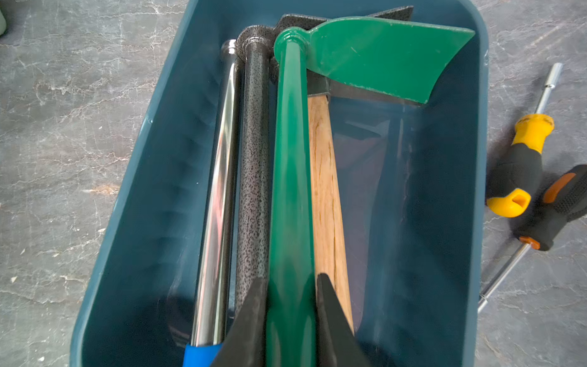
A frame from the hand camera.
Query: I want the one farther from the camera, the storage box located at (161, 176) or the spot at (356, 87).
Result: spot at (356, 87)
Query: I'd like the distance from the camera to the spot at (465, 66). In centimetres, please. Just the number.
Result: 18.1
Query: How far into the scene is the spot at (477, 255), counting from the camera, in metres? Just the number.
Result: 0.145
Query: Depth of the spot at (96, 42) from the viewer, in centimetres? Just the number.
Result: 24.5
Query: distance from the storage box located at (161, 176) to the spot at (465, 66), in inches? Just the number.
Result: 10.7
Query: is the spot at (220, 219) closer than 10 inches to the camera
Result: yes
